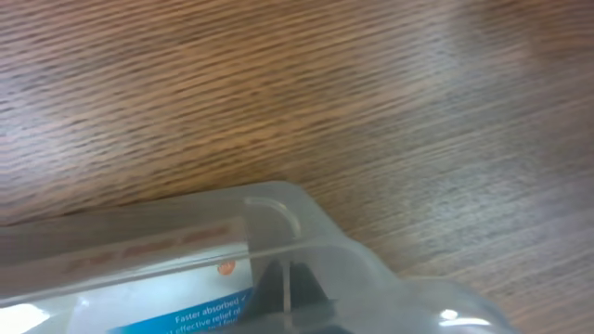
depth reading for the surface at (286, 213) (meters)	0.14
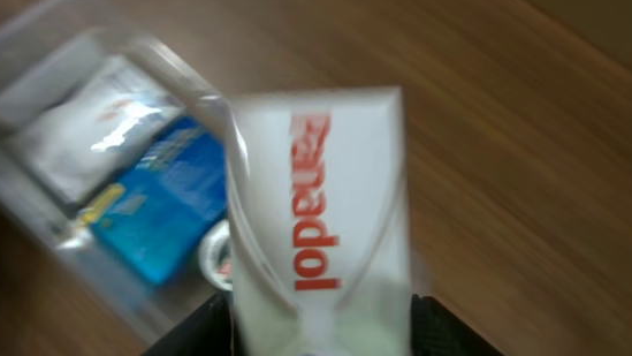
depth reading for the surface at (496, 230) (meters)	0.33
